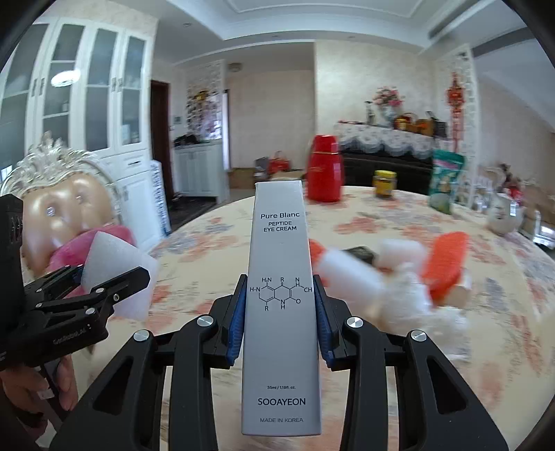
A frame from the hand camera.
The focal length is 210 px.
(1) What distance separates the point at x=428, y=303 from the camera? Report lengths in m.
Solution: That's 0.213 m.
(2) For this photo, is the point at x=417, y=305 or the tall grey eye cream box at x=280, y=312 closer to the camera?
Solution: That's the tall grey eye cream box at x=280, y=312.
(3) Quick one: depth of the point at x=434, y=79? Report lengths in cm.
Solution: About 186.8 cm.
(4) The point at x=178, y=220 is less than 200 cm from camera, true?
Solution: no
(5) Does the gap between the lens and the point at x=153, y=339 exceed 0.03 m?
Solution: yes
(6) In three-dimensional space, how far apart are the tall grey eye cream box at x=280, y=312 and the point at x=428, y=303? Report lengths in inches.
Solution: It's about 9.1 in.
